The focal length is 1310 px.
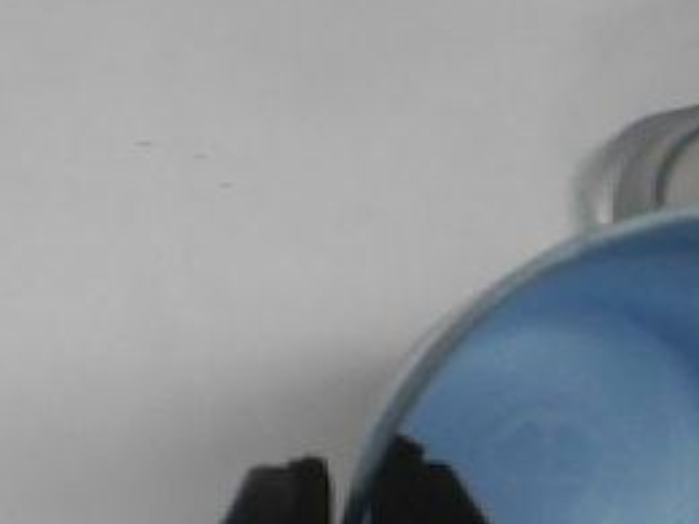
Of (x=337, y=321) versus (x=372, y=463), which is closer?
(x=372, y=463)

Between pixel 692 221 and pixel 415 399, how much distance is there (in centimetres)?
4.7

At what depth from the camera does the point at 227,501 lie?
0.985 ft

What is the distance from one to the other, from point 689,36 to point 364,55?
8.5 centimetres

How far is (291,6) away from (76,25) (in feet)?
0.171

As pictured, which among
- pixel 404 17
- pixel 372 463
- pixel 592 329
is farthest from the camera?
pixel 404 17

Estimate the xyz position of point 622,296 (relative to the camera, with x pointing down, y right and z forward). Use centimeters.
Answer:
(0.5, 3.7, 17.9)

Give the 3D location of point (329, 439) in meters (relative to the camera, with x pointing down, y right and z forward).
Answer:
(0.041, -0.005, 0.307)

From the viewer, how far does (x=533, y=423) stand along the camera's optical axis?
0.185 metres

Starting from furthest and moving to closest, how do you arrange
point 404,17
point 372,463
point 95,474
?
1. point 404,17
2. point 95,474
3. point 372,463

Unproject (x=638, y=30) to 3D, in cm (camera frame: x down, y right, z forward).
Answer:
(-5.9, 7.4, 33.6)

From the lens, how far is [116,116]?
1.022 feet

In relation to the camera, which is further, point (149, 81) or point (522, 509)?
point (149, 81)

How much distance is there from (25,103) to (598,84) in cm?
14.1

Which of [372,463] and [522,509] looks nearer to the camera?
[372,463]

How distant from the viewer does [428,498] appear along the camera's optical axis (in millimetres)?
115

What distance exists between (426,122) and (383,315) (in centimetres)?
4.9

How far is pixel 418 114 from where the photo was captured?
12.73 inches

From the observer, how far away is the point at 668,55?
0.336 metres

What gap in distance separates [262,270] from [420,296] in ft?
0.127

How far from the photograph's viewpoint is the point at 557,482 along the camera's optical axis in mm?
186

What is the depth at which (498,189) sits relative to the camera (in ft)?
1.060

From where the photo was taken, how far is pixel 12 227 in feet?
0.994
